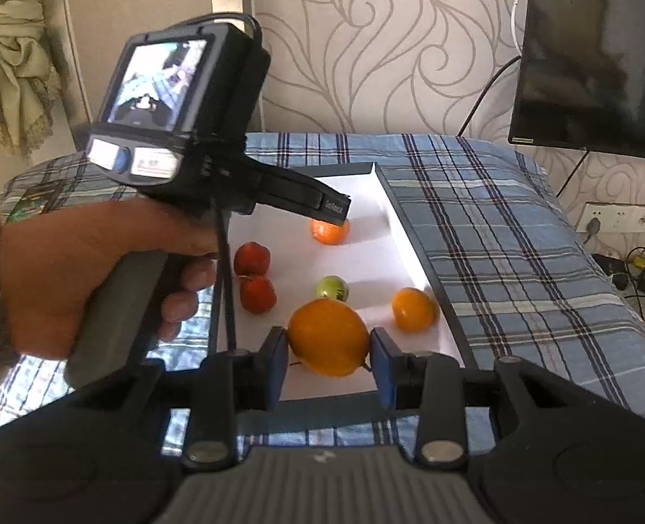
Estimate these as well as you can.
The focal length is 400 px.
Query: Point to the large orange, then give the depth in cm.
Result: (328, 345), 13 cm
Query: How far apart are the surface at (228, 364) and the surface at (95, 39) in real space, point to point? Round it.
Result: 72 cm
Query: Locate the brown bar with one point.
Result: I don't see a brown bar.
